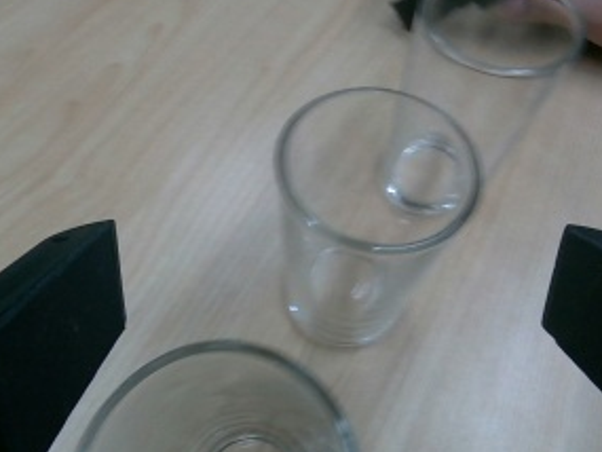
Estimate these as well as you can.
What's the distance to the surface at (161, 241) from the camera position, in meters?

0.25 m

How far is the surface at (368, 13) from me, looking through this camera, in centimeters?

35 cm

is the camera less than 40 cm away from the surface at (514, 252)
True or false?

true

